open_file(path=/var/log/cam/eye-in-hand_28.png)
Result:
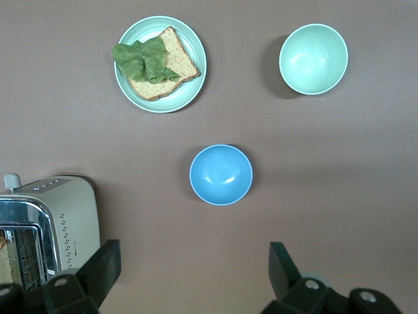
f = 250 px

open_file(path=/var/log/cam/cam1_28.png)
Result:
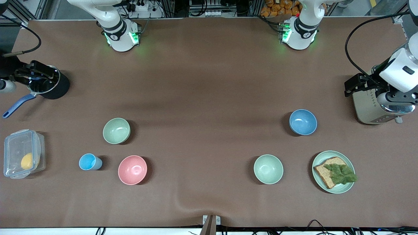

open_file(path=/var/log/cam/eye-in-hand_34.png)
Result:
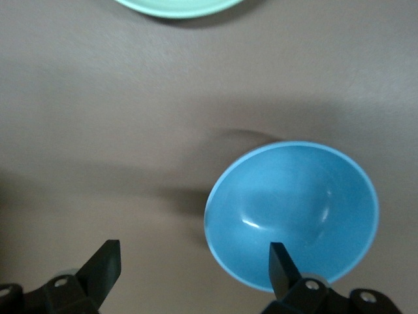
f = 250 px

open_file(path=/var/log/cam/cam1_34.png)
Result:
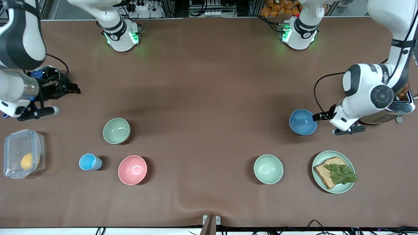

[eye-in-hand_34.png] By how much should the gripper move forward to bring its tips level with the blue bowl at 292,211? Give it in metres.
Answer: 0.090 m
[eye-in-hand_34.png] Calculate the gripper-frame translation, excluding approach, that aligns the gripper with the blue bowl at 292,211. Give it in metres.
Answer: right 0.092 m, up 0.002 m
